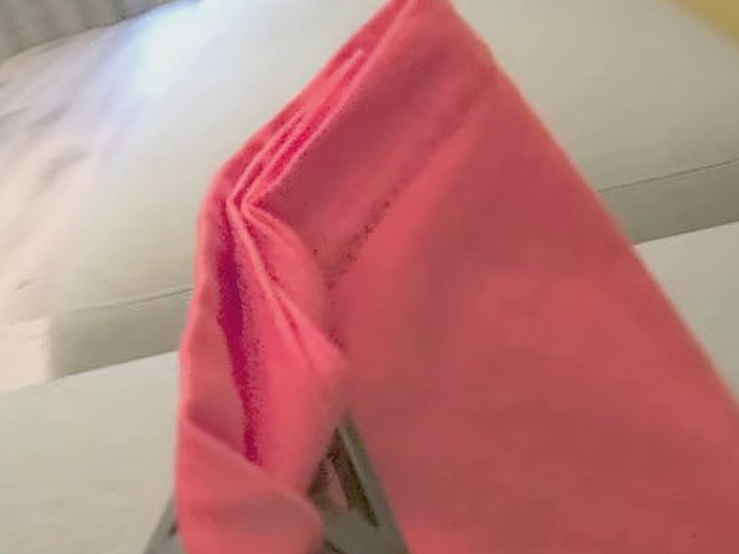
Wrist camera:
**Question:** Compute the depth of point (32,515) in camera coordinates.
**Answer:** I'd estimate 27.7 centimeters.

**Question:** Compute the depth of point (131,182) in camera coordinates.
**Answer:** I'd estimate 63.4 centimeters.

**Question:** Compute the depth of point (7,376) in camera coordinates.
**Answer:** I'd estimate 111.6 centimeters.

